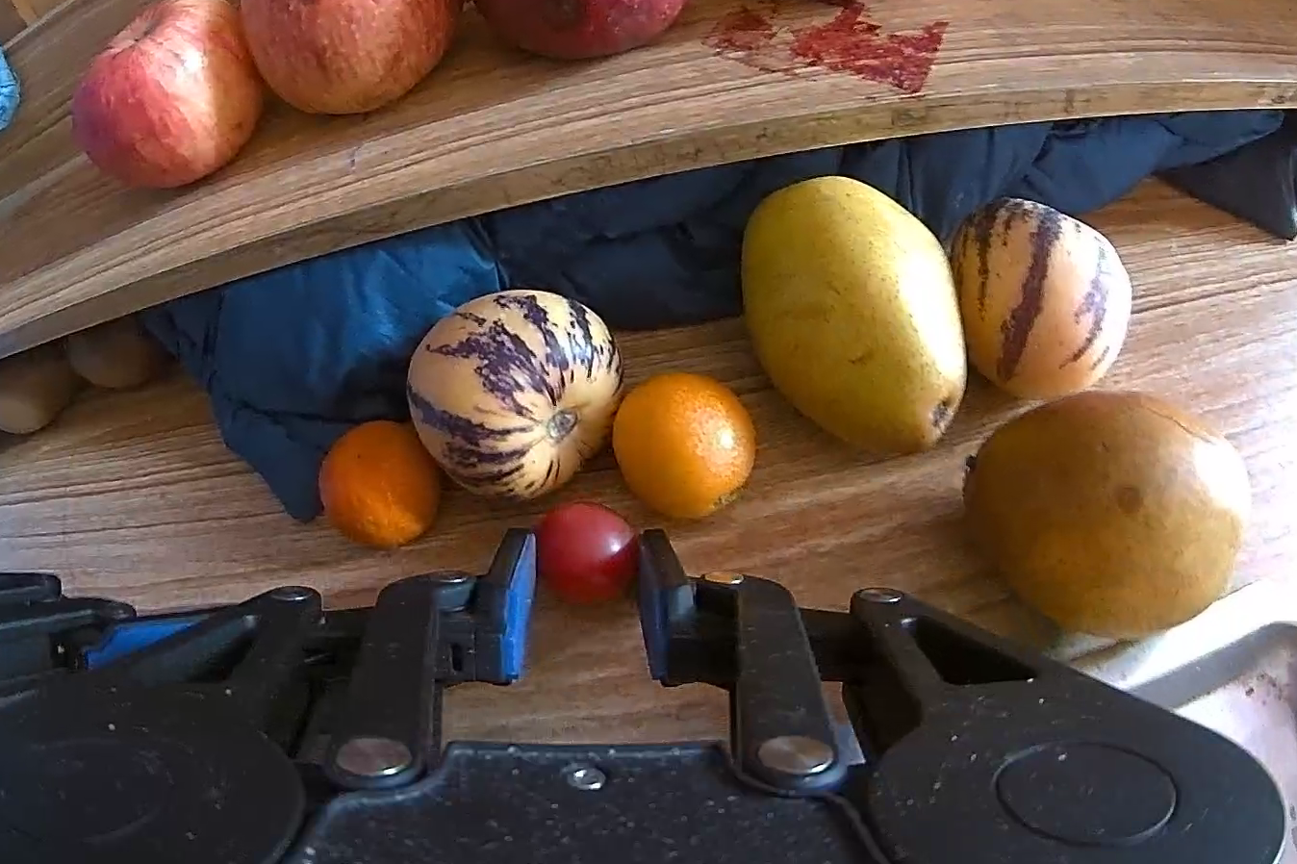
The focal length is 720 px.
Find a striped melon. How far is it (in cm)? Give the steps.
Location: (516, 378)
Opposite edges: (409, 394), (619, 394)
Span in the image = 619 - 409 = 210 px
True span ≈ 4.9 cm
Depth = focal length * true span / span in the image = 720 * 4.9 / 210 = 16.8 cm
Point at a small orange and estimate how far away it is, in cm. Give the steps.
Location: (681, 440)
Opposite edges: (646, 381), (721, 505)
Span in the image = sqrt((721 - 646)^2 + (505 - 381)^2) = 145 px
True span ≈ 3.3 cm
Depth = focal length * true span / span in the image = 720 * 3.3 / 145 = 16.4 cm
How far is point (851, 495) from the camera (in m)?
0.168
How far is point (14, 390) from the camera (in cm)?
23.1
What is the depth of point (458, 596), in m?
0.102
